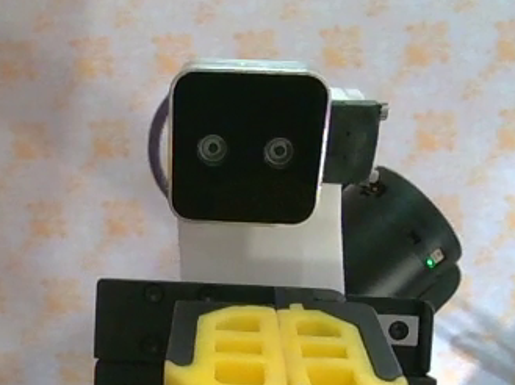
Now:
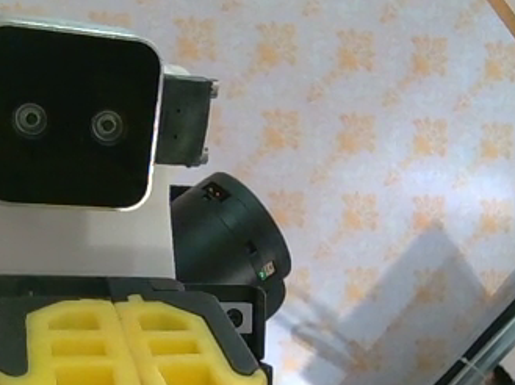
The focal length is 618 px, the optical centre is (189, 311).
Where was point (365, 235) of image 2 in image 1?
out of view
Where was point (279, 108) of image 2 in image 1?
[431, 109]
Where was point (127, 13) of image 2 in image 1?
[272, 30]
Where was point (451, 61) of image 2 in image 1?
out of view
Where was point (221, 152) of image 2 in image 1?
hidden
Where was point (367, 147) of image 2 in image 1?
out of view
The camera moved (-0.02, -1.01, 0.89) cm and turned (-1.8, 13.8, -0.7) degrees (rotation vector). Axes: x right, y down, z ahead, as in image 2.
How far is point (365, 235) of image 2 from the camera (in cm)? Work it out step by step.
Match in image 1: out of view, so can't triangulate
Depth ≈ 78.3 cm
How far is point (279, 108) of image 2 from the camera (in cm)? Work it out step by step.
Match in image 1: (431, 109)
Lens distortion: small
Corrected for the turn = (431, 109) rotated by (1.8, -13.8, 0.7) degrees = (275, 102)
Disparity in y = 102 - 108 = -6 px, too small to triangulate
Depth ≈ 73.2 cm
